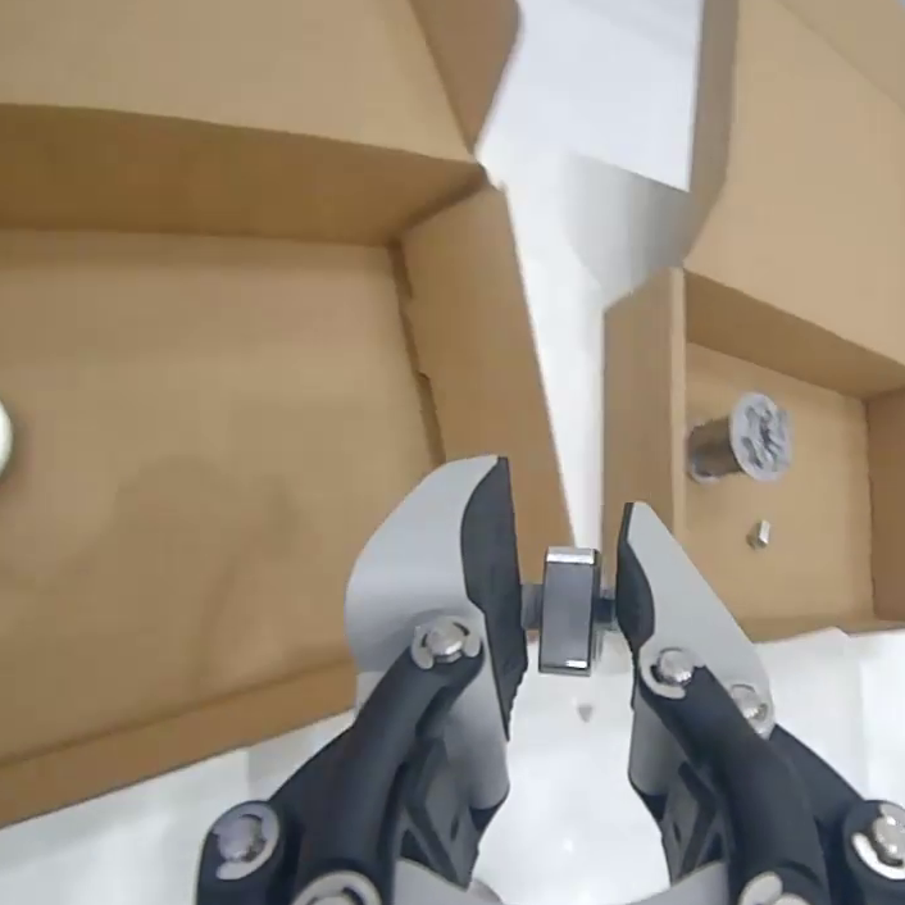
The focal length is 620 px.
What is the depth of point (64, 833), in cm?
23.2
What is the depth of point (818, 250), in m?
0.428
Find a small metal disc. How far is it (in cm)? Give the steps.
Position in the image: (565, 617)
Edges: (568, 675), (575, 548)
Apparent size = sqrt((575 - 568)^2 + (675 - 548)^2) = 127 px
Real size: about 2.6 cm
Depth = focal length * real size / apparent size = 620 * 2.6 / 127 = 12.7 cm
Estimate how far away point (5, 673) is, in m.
0.225
